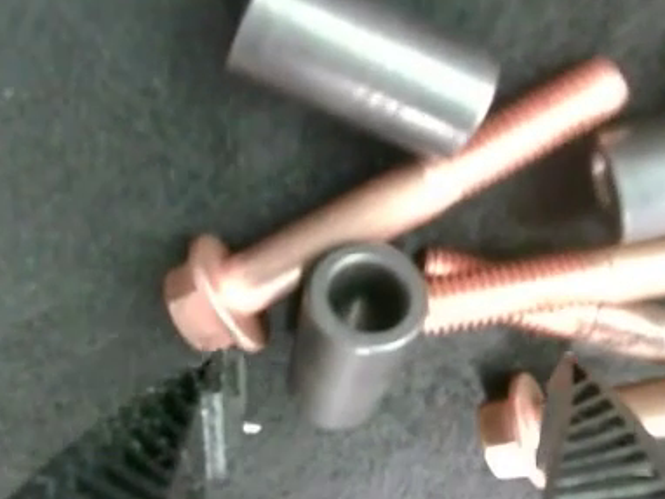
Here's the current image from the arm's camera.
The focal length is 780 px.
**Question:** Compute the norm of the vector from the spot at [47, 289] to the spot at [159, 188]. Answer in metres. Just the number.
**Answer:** 0.031

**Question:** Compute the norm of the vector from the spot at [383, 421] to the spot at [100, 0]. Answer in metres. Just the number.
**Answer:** 0.096

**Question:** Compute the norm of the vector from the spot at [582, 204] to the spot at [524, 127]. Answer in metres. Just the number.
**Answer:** 0.021

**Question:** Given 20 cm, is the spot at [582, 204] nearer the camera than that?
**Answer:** Yes.

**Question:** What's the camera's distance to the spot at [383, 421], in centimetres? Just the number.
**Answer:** 16.0

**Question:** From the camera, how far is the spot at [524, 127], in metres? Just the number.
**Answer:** 0.121

